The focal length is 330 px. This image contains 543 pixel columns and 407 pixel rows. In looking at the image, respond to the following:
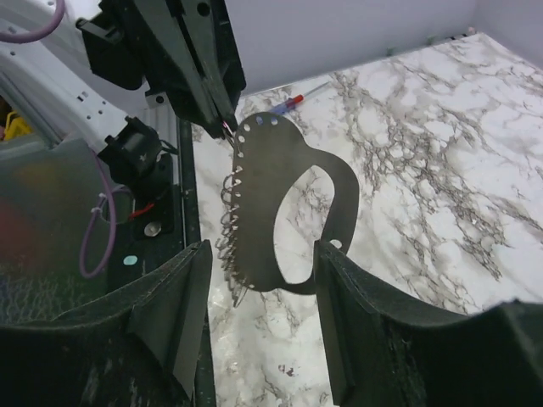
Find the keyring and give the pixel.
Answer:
(258, 182)

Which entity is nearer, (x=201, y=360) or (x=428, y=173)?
(x=201, y=360)

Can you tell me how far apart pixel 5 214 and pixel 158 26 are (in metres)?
0.66

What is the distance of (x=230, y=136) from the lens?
0.660 feet

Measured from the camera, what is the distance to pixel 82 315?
0.226 ft

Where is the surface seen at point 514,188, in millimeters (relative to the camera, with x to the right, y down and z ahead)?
(362, -26, 495)

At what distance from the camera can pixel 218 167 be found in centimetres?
63.6

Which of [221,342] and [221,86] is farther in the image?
[221,342]

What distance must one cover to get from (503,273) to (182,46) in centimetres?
45.3

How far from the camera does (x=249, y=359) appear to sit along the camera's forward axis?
412 millimetres

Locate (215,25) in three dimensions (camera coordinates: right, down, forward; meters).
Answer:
(-0.040, -0.125, 0.229)

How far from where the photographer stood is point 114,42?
0.30 meters

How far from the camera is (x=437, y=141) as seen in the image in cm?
58.0

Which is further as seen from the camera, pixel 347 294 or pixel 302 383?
pixel 302 383

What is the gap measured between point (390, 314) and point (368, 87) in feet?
2.36

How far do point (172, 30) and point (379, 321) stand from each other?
0.21 m

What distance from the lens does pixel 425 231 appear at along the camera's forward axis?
1.564 feet

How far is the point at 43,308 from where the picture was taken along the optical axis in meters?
0.51
